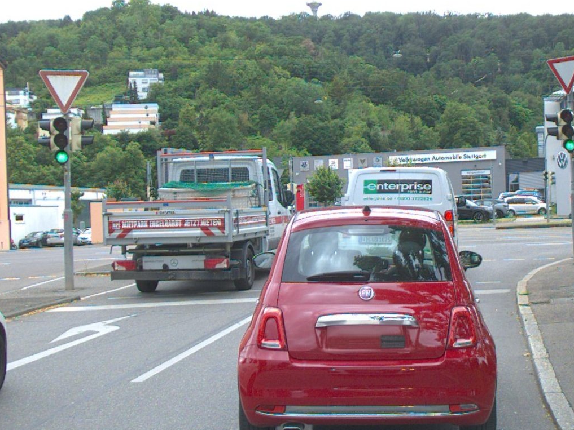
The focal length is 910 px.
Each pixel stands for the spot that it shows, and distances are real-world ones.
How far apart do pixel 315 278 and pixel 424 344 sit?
2.39 ft

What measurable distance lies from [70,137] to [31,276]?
408 centimetres

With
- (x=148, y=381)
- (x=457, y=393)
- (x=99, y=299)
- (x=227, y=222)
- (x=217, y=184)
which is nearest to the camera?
(x=457, y=393)

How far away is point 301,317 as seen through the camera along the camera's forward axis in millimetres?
5345

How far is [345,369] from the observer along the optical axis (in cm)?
516

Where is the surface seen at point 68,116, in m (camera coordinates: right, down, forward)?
(-3.98, -1.71, 17.01)

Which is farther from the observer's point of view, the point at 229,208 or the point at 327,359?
the point at 229,208

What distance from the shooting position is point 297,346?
5.24 m

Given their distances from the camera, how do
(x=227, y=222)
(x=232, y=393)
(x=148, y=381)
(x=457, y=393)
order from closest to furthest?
1. (x=457, y=393)
2. (x=232, y=393)
3. (x=148, y=381)
4. (x=227, y=222)

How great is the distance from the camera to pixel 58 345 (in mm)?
10404

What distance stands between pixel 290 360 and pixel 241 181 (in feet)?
38.8

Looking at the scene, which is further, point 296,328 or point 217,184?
point 217,184

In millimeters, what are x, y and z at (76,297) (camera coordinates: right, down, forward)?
(-3541, 1331, 15752)

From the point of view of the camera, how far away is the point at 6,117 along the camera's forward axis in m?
63.6

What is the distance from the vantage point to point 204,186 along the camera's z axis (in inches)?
649

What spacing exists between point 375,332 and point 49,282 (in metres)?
14.1

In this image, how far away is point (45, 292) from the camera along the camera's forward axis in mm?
17211

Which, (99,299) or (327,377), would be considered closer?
(327,377)

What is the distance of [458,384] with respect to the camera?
5091 millimetres

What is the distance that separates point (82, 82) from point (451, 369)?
1310 centimetres

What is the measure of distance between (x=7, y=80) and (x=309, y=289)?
62268mm

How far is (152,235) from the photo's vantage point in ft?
47.2

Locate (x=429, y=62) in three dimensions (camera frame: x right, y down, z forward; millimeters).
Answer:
(5527, -5648, 35022)
